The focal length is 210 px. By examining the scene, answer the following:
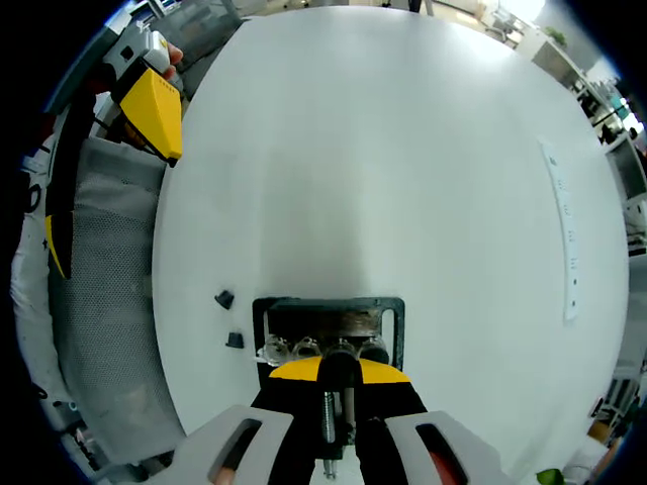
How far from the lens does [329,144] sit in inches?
7.91

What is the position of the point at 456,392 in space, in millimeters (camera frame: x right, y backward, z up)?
(134, -175, -149)

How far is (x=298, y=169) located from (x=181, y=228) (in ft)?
0.50

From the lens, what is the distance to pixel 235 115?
211 millimetres

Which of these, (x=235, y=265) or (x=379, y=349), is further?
(x=235, y=265)

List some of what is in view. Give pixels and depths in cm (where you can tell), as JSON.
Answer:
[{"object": "small dark grey rubber stopper", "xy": [340, 366]}, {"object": "dark grey metal vise", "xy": [330, 305], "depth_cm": 15.4}]

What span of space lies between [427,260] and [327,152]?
0.477ft

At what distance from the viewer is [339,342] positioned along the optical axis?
140 mm

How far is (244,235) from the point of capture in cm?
19.7

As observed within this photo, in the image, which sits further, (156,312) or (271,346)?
(156,312)

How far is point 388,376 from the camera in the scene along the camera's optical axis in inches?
3.14

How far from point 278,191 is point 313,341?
0.14m

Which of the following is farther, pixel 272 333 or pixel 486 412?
pixel 486 412

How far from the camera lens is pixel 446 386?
177mm

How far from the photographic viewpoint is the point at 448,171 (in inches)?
7.64

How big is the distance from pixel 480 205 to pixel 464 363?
170 mm

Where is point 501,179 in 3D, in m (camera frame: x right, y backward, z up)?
(0.204, -0.191, 0.096)

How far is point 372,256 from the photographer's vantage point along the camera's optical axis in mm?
191
